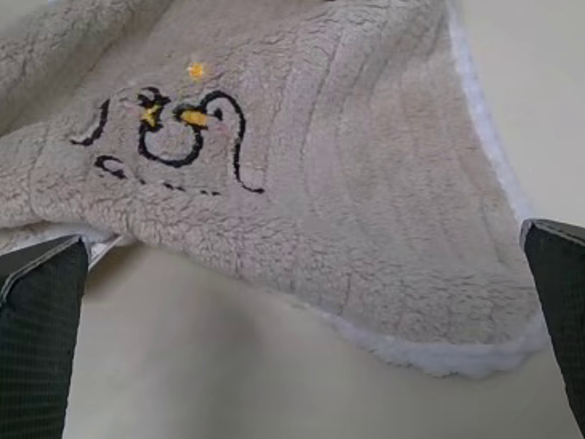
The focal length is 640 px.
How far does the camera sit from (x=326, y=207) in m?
0.172

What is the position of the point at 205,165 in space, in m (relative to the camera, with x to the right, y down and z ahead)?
(-0.023, -0.014, 0.168)

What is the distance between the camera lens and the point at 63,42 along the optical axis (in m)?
0.182

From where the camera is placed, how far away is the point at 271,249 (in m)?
0.161

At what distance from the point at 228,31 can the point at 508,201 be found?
0.104 m

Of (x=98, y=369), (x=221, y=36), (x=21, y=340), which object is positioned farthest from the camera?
(x=221, y=36)

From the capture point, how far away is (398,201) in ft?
0.586

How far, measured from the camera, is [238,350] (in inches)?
5.78

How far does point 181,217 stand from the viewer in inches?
6.18

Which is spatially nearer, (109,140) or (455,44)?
(109,140)

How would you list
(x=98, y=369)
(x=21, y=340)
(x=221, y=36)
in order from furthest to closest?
1. (x=221, y=36)
2. (x=98, y=369)
3. (x=21, y=340)

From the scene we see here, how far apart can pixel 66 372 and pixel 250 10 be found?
162 millimetres

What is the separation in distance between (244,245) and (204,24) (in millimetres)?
90

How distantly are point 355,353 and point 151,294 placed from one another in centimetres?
5.0

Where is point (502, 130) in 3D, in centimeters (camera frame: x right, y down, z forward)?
(6.6, -2.8, 20.3)

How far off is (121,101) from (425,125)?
9.2 centimetres

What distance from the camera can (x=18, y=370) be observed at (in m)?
0.071

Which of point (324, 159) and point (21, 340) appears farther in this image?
point (324, 159)

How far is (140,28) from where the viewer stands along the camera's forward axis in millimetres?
203

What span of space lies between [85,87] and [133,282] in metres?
0.068

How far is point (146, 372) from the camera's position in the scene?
0.141m

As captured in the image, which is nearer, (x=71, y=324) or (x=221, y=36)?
(x=71, y=324)

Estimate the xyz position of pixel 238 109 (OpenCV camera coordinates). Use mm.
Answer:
(-16, -31, 181)
